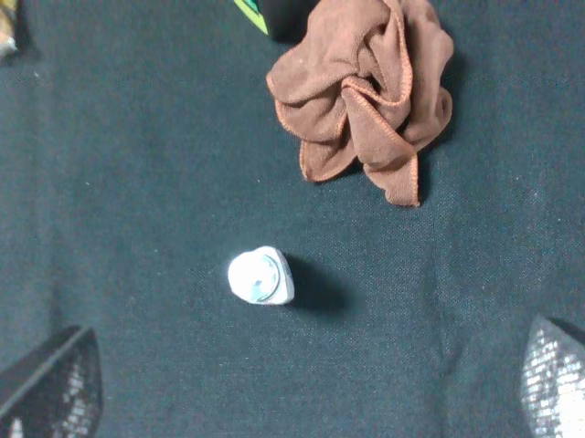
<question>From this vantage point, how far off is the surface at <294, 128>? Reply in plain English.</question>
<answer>The range from the camera to the surface at <294, 128> is 41.6 cm.</answer>
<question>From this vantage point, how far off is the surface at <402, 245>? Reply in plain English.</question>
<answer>The range from the camera to the surface at <402, 245> is 42.3 cm.</answer>
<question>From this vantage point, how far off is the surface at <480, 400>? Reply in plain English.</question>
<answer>The range from the camera to the surface at <480, 400> is 40.8 cm.</answer>
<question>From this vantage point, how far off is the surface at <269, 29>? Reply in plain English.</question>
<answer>The range from the camera to the surface at <269, 29> is 42.8 cm.</answer>
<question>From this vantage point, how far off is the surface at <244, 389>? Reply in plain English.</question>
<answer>The range from the camera to the surface at <244, 389> is 41.9 cm.</answer>
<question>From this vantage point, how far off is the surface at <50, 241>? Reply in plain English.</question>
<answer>The range from the camera to the surface at <50, 241> is 44.1 cm.</answer>
